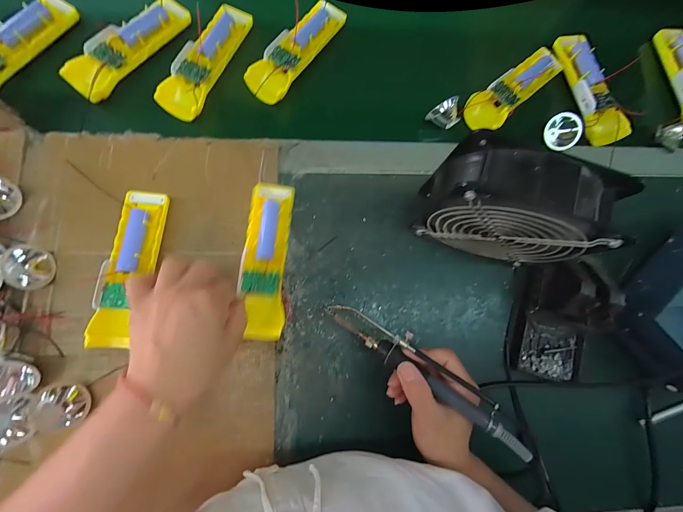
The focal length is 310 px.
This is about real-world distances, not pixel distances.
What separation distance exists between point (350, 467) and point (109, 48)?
496mm

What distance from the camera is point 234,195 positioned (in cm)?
35.4

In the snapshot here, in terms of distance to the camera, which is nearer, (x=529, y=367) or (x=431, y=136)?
(x=529, y=367)

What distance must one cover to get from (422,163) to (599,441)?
0.393m

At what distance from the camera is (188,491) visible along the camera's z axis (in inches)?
11.81

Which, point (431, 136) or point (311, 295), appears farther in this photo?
point (431, 136)

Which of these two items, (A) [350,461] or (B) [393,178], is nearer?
(A) [350,461]

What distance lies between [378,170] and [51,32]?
0.414 m

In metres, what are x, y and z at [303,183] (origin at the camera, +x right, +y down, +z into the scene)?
(-0.046, -0.086, 0.369)

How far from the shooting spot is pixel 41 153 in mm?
342

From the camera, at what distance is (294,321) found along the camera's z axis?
1.141ft

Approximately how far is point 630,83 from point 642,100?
3.5 centimetres

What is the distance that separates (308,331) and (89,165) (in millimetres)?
301

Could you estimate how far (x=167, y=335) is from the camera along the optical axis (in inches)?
8.67

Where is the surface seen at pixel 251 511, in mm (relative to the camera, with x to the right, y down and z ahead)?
(-64, 181, 219)

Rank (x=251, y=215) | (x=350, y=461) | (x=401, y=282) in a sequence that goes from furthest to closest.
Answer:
(x=401, y=282), (x=251, y=215), (x=350, y=461)

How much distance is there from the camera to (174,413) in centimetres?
20.6

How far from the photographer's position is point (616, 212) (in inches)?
16.25

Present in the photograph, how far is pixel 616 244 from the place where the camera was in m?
0.234

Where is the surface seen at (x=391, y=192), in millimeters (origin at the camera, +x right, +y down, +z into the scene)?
(60, -77, 373)

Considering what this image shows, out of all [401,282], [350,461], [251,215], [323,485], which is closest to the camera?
[323,485]

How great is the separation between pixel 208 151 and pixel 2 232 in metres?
0.220

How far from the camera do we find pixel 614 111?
0.361 metres
